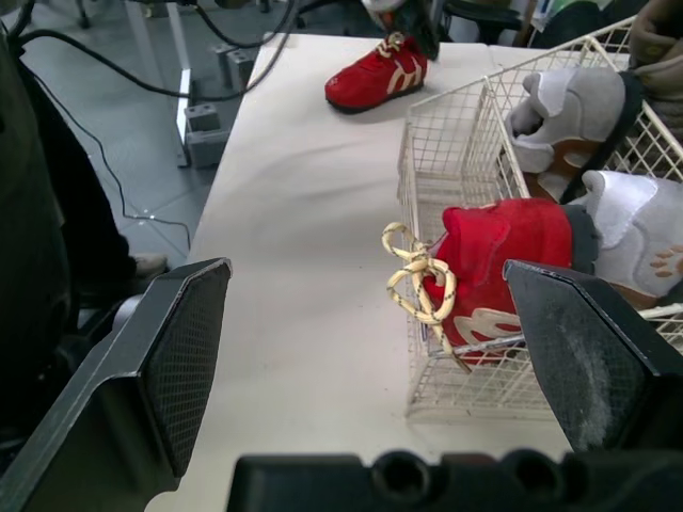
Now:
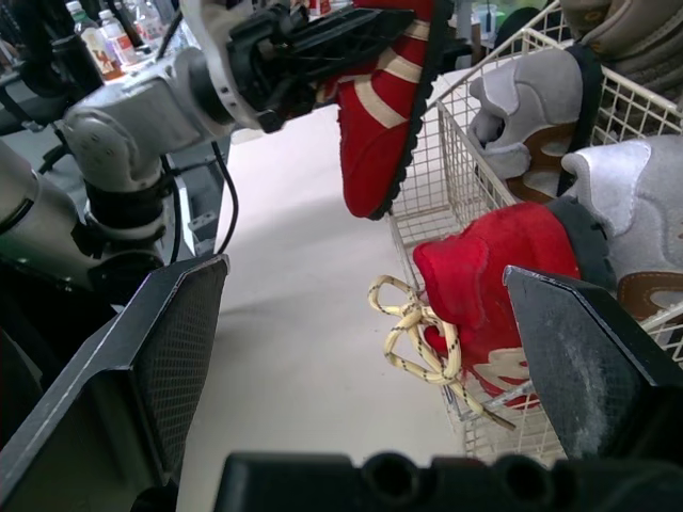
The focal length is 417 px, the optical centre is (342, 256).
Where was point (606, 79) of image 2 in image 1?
[642, 113]
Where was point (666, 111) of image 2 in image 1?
[679, 159]
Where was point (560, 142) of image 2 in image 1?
[582, 155]
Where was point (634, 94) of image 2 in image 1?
[660, 135]
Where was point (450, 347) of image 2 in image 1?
[447, 296]
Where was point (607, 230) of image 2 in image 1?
[599, 242]
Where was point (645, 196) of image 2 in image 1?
[638, 225]
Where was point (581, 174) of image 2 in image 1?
[595, 191]
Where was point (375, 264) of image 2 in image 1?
[376, 208]
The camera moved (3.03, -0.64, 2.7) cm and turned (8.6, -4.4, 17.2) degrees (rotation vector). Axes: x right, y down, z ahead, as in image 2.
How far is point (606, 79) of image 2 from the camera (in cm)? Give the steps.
Same point in image 1: (642, 113)
Lens distortion: small
With the camera's turn undone = (642, 113) rotated by (-8.6, 4.4, -17.2) degrees = (627, 88)
Shift in x = 627 - 606 = 21 px
Pixels from centre = 627 - 342 = 285 px
Depth = (focal length * move right - pixels from centre * move ahead) / shift = (417 * 3.03 - 285 * 2.7) / 21 = (1263.51 - 769.5) / 21 = 494.01 / 21 = 23.5 cm
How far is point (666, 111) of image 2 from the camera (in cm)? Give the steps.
Same point in image 1: (679, 159)
Lens distortion: small
With the camera's turn undone = (679, 159) rotated by (-8.6, 4.4, -17.2) degrees = (682, 117)
Shift in x = 682 - 666 = 16 px
Pixels from centre = 682 - 342 = 340 px
Depth = (focal length * move right - pixels from centre * move ahead) / shift = (417 * 3.03 - 340 * 2.7) / 16 = (1263.51 - 918) / 16 = 345.51 / 16 = 21.6 cm
